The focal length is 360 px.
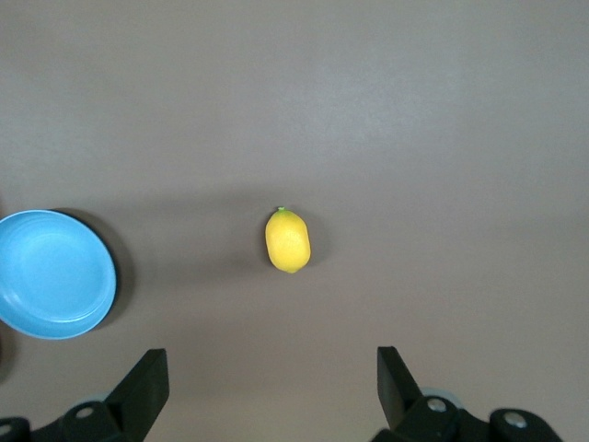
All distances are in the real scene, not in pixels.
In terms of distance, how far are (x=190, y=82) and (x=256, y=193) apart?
0.177 meters

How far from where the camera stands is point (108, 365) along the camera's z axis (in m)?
0.574

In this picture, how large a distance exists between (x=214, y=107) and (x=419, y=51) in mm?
288

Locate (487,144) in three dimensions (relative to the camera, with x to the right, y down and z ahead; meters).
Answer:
(0.270, -0.111, 0.502)

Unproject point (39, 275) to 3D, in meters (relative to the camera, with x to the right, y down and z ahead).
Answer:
(-0.395, 0.082, 0.540)

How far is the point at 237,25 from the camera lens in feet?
1.548

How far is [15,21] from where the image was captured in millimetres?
472

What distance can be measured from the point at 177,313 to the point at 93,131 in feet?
0.967

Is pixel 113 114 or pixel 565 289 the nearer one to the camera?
pixel 113 114

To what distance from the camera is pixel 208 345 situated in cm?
56.7

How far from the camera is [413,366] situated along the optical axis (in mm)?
573

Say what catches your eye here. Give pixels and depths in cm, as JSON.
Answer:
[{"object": "lemon", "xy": [288, 240], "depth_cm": 47.0}, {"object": "blue plate", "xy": [56, 273], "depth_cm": 53.9}]

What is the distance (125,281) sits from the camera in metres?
0.545

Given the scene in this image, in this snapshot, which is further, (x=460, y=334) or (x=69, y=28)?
(x=460, y=334)

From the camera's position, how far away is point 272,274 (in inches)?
21.35

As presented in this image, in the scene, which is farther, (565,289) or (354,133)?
(565,289)

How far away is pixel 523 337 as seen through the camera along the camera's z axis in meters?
0.562

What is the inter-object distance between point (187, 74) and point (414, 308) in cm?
47.9
